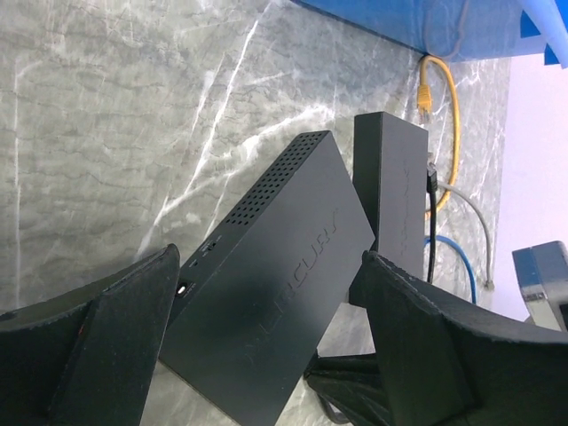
### For point [538, 303] and point [52, 396], how much farther from the camera is the first (centimeters)? No need to be exact. Write numbers in words.
eight centimetres

### What's the distance from my viewpoint to point [171, 84] (centimeters)? No need to be exact. Write numbers in words.
sixteen centimetres

### Depth to point [256, 164], please. (in centimeters) No need to be exact. Write numbers in words.
twenty-one centimetres

### is point [26, 103] further away than 20 centimetres from cam
Yes or no?
no

